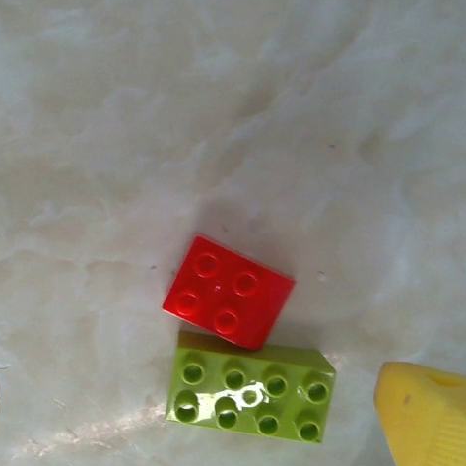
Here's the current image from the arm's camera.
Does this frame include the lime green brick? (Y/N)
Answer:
Y
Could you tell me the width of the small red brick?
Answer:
3.1 cm or so.
